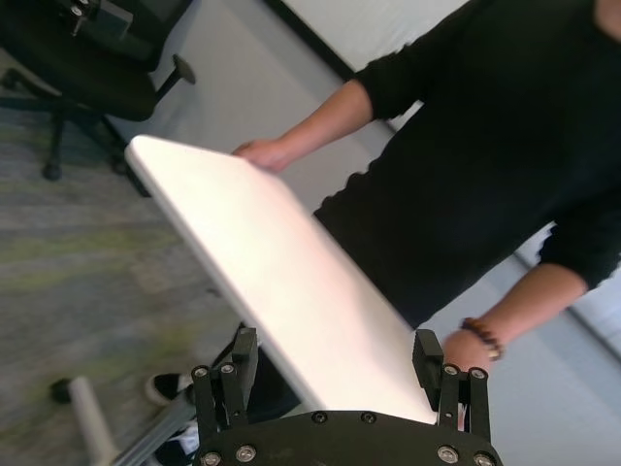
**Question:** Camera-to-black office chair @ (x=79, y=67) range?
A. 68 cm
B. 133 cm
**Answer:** B

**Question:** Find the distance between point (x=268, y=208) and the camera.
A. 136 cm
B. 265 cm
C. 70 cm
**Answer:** C

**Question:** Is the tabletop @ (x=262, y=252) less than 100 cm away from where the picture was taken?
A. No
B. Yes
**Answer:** B

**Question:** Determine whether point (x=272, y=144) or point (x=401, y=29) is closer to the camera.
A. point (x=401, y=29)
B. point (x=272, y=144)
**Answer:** B

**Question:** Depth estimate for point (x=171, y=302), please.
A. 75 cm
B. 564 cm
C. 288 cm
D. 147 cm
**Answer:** D

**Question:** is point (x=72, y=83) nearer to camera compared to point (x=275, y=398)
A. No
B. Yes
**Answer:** A

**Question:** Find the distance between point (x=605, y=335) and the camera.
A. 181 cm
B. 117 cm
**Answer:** B

